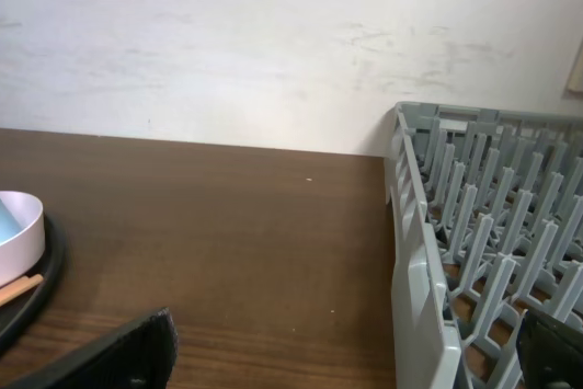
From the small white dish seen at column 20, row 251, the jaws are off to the right as seen in the photo.
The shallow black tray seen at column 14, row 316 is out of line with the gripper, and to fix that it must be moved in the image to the right.
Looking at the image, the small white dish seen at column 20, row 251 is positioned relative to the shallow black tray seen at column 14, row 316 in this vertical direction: up.
